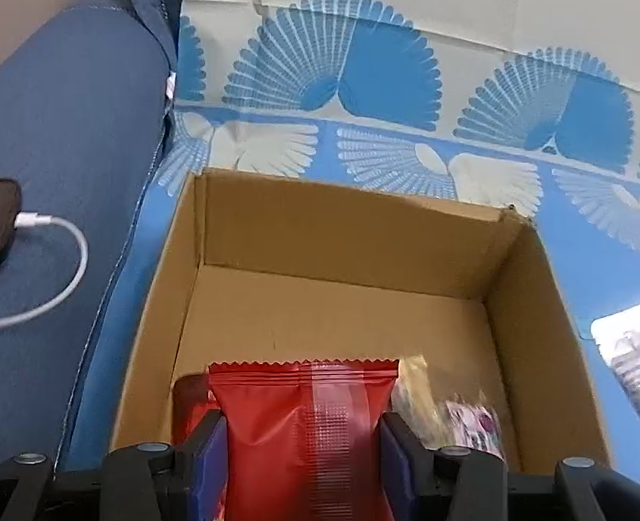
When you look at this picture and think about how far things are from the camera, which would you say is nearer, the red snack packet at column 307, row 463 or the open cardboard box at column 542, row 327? The red snack packet
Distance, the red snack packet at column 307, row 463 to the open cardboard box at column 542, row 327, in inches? 12.6 in
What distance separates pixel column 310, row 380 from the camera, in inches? 6.1 in
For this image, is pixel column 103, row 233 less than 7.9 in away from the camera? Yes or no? No
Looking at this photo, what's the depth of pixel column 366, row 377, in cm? 15.6 cm
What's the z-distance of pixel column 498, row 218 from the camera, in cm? 45.3 cm
